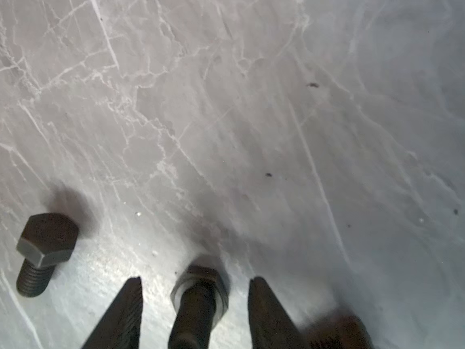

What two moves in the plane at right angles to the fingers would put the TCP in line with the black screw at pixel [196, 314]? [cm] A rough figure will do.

right by 0 and down by 1

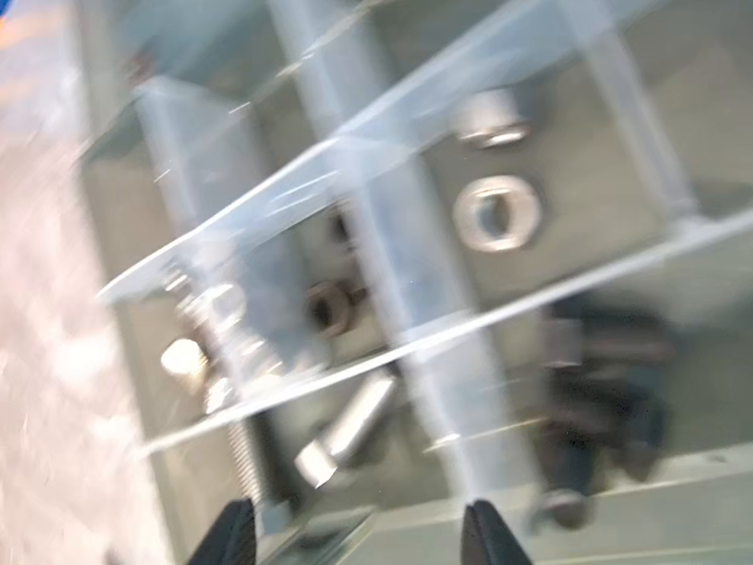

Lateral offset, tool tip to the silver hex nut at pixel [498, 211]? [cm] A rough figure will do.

right by 5

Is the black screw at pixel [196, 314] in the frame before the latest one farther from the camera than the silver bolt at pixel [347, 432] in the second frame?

No.

